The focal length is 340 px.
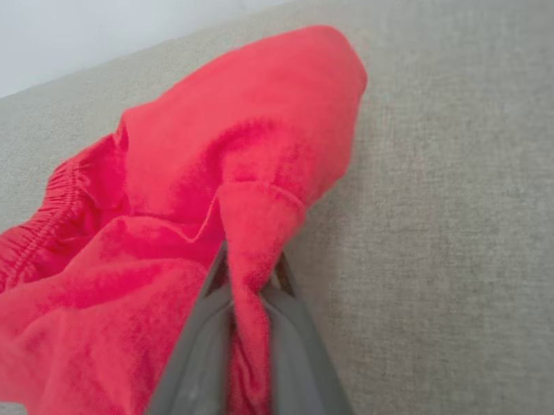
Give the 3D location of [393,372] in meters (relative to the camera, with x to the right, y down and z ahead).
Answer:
(0.035, 0.050, 0.103)

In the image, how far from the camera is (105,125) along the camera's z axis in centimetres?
20.4

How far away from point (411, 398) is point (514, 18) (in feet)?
0.542

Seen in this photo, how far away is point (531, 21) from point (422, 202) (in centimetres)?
10.5

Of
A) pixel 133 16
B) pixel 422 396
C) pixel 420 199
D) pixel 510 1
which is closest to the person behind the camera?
pixel 422 396

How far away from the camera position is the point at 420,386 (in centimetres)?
10.0

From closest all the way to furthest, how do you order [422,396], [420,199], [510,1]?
[422,396] < [420,199] < [510,1]

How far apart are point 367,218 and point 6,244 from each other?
0.479 feet

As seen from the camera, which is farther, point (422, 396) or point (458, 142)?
point (458, 142)

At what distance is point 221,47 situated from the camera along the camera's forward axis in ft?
0.704

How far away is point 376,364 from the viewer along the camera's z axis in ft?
0.345

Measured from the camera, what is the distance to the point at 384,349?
106 mm

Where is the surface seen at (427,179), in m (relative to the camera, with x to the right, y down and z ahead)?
(0.055, -0.010, 0.127)

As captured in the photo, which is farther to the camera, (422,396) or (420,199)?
(420,199)

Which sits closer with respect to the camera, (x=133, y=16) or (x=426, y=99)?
(x=426, y=99)

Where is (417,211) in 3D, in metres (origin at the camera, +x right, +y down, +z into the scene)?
(0.049, 0.002, 0.123)

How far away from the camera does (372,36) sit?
0.569 ft

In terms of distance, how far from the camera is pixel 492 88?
0.138 meters

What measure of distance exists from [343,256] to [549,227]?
0.212ft

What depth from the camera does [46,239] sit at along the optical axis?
0.449 feet

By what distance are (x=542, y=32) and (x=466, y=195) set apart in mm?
89

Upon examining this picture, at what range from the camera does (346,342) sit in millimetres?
110

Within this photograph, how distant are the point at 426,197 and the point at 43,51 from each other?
580 mm
